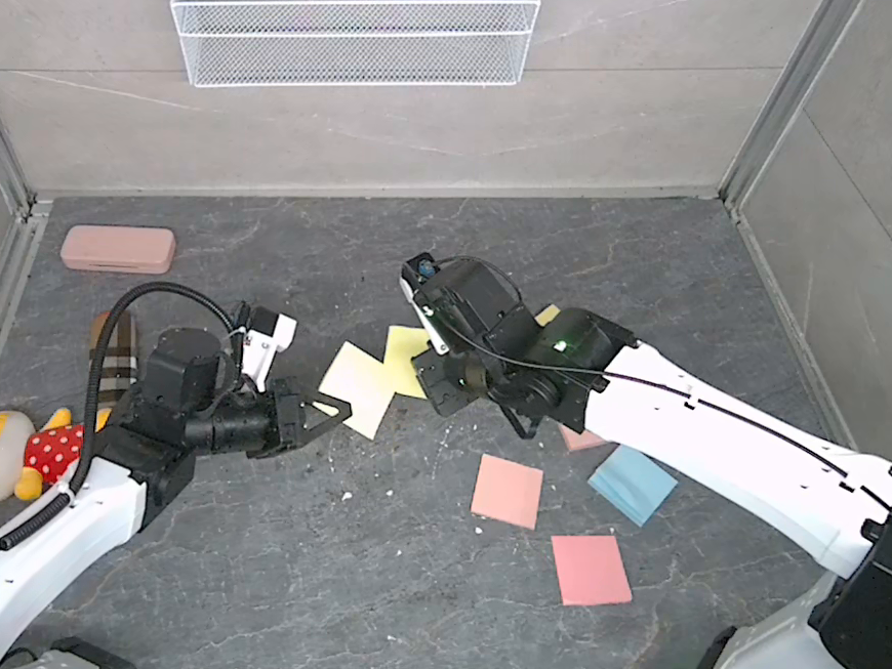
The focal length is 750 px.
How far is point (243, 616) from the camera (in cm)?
82.5
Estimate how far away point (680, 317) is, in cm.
108.6
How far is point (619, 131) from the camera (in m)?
1.185
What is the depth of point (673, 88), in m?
1.111
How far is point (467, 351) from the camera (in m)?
0.614
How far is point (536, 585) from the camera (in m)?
0.848
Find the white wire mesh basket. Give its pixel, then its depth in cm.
(406, 27), 90.2 cm
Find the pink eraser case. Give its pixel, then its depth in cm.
(147, 250), 113.2 cm
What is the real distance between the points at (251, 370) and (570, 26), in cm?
65.6
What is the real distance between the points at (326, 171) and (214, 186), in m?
0.192
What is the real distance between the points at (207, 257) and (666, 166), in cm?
76.9
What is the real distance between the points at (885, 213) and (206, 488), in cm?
92.8
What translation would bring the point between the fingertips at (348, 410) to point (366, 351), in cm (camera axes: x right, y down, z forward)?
2.0, -6.0, 1.7
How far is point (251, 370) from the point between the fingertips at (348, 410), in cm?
11.3
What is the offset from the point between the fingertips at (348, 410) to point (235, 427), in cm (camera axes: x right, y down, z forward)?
-10.7, 0.0, -8.3
